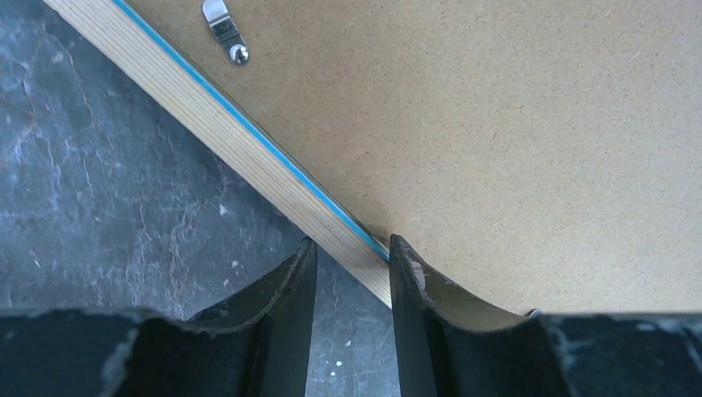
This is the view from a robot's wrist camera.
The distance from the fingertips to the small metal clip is 90mm.
